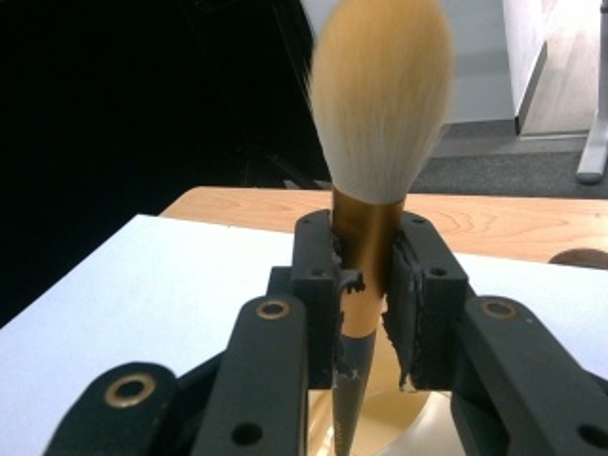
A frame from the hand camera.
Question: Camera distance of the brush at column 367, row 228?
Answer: 9.2 cm.

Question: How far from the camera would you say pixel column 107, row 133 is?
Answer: 121.2 cm.

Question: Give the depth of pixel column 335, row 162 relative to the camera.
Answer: 8.8 cm.

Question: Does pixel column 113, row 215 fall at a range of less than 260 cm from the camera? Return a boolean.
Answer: True

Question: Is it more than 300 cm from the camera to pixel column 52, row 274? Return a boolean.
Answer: False

